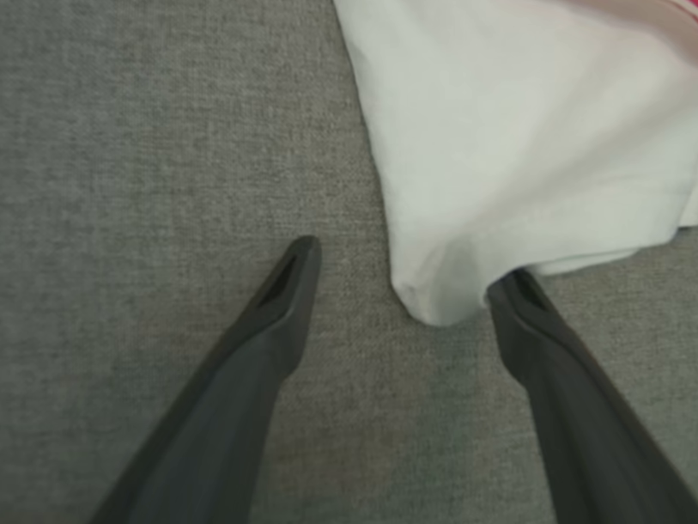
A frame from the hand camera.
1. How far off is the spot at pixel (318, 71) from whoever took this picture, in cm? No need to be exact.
9 cm
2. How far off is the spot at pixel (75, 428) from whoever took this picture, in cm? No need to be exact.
8 cm
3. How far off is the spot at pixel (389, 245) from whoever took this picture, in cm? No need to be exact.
10 cm
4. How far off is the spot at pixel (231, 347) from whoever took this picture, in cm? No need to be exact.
7 cm
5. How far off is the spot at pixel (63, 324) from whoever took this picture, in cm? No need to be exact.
8 cm
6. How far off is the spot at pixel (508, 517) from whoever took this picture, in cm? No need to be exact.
10 cm
